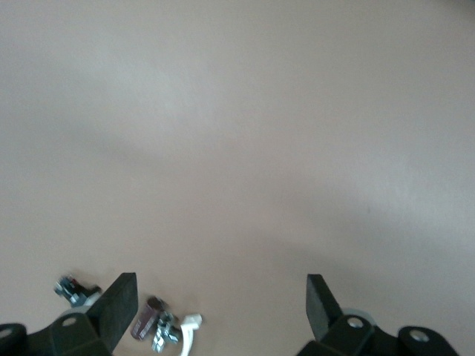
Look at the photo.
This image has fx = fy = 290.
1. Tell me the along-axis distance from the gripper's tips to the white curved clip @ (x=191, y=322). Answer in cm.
26.2 cm
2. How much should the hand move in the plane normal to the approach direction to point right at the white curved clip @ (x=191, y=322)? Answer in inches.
left: 2.5 in, down: 7.0 in
